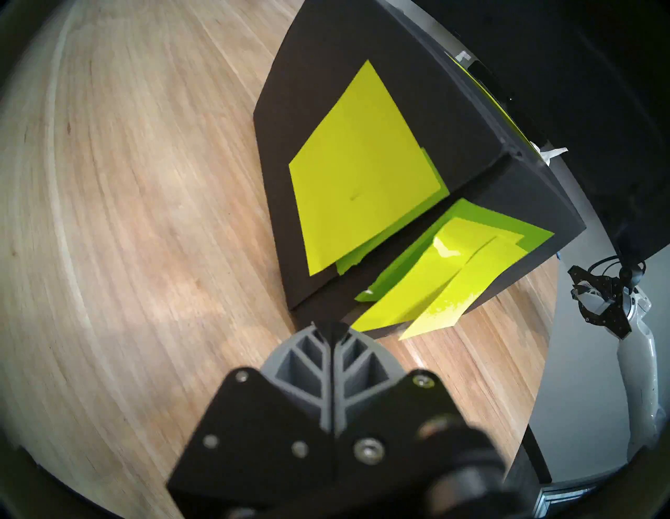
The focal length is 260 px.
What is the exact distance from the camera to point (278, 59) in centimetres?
19.3

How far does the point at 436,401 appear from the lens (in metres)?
0.065

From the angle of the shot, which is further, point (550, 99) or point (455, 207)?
point (550, 99)

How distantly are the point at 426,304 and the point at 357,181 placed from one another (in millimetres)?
76

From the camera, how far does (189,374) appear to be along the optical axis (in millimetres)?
129

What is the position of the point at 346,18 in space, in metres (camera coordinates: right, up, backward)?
(0.007, 0.126, -0.116)

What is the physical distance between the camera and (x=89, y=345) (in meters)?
0.106

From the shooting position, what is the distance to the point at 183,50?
24.3 centimetres

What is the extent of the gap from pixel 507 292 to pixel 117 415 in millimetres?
502

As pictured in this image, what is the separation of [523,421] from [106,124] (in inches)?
21.08

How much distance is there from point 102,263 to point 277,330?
113 millimetres

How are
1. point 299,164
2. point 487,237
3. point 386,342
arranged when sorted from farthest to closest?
point 386,342 → point 299,164 → point 487,237

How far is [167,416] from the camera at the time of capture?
0.113 m

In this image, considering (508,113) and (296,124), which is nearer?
(296,124)

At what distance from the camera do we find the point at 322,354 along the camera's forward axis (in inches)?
3.63

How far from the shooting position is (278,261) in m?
0.191

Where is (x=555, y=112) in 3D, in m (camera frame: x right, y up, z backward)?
(0.866, 0.565, -0.800)
